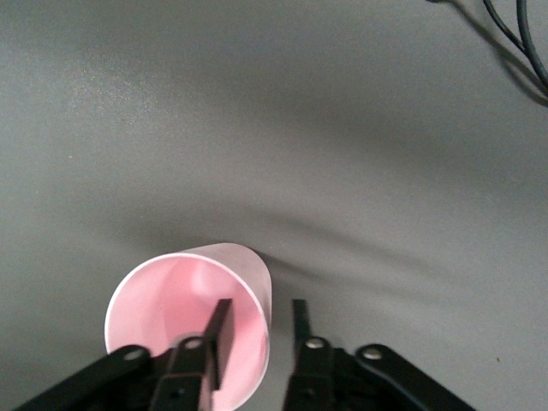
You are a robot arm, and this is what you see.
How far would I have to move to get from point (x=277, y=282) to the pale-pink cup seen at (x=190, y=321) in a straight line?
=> 2.4 inches
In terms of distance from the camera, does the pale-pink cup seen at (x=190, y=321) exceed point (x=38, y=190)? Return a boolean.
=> false
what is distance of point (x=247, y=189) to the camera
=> 8.9 inches
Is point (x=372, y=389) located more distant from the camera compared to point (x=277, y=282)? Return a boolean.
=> false
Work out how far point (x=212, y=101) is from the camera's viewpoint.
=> 8.8 inches
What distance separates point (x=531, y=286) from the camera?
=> 8.4 inches
